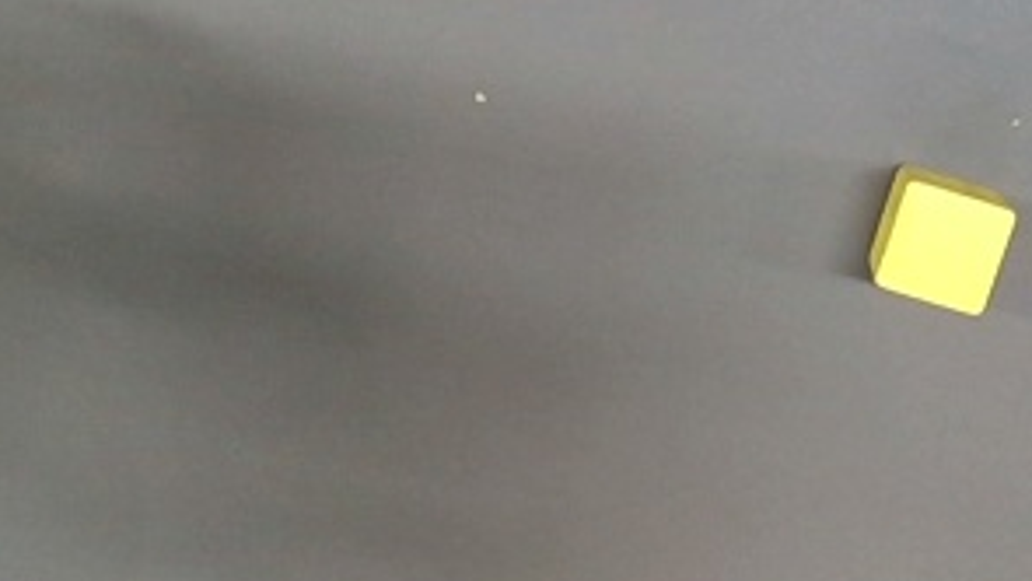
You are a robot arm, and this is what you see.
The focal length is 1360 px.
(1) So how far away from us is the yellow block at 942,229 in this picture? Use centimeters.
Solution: 58.4 cm
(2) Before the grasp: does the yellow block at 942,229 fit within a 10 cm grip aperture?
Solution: yes
